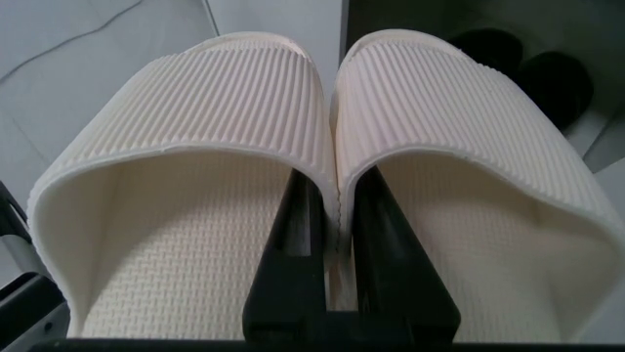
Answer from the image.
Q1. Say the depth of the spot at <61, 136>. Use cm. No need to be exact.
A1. 101 cm

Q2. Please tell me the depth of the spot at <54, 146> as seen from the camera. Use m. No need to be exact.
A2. 1.00 m

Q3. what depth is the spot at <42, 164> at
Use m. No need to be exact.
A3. 0.99 m

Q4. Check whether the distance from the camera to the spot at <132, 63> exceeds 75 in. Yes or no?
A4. No

